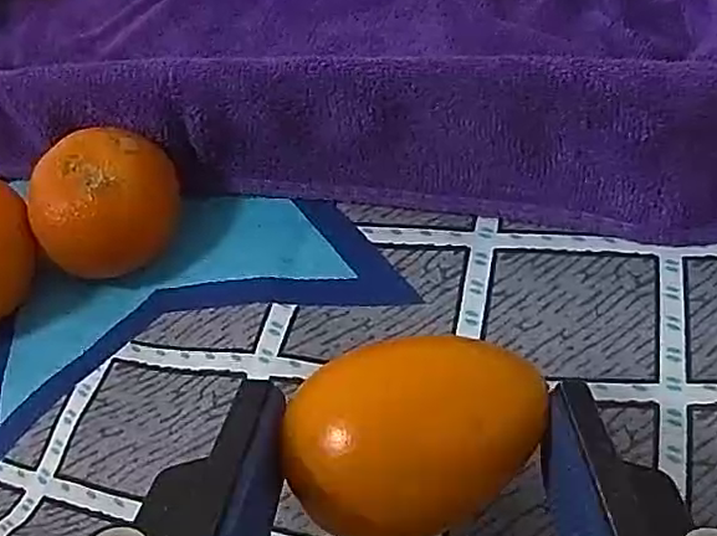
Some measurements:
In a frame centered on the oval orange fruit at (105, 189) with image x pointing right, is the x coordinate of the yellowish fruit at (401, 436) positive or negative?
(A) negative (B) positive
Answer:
B
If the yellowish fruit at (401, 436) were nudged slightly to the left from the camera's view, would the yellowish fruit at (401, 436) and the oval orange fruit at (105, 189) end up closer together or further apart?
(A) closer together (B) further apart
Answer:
A
